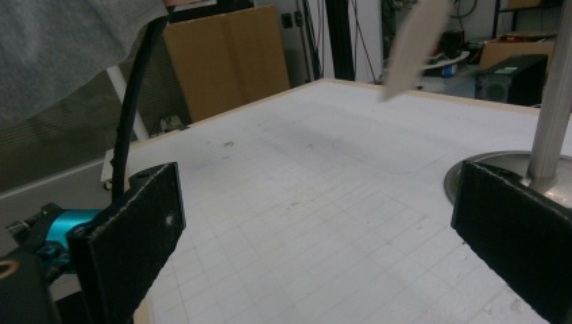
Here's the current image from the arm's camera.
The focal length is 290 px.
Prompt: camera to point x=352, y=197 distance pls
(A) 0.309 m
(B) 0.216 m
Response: (A)

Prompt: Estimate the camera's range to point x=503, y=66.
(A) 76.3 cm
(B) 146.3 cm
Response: (B)

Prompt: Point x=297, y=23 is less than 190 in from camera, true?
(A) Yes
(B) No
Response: (A)

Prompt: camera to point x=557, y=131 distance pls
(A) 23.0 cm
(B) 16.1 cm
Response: (A)

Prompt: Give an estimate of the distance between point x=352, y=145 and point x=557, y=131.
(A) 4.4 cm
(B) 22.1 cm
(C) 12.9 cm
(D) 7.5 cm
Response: (B)

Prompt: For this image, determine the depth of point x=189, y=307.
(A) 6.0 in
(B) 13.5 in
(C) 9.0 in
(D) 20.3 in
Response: (C)

